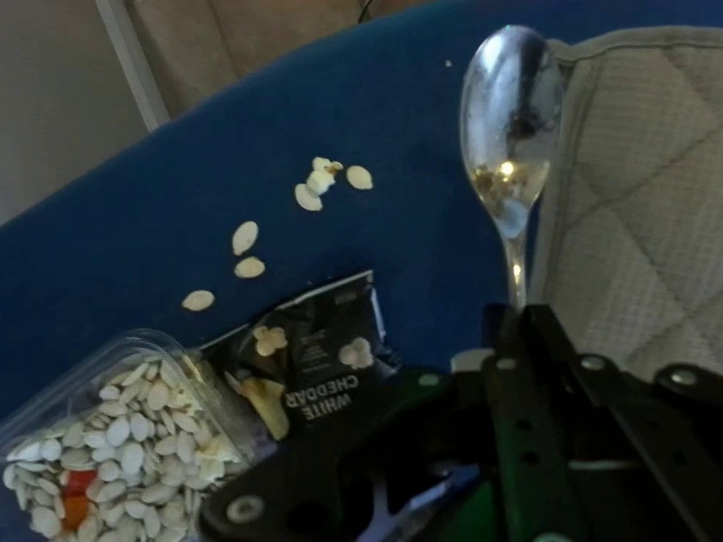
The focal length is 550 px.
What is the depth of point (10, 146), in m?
0.78
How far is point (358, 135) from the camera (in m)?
0.35
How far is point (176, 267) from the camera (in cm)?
36.6
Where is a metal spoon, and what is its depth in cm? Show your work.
Location: (512, 77)
Edge pixels: (463, 164), (548, 171)
Size in pixels = √((548 − 463)² + (171 − 164)²) = 85 px
True size ≈ 2.7 cm
Distance = focal length × true size ÷ size in pixels = 550 × 2.7 ÷ 85 = 17.5 cm
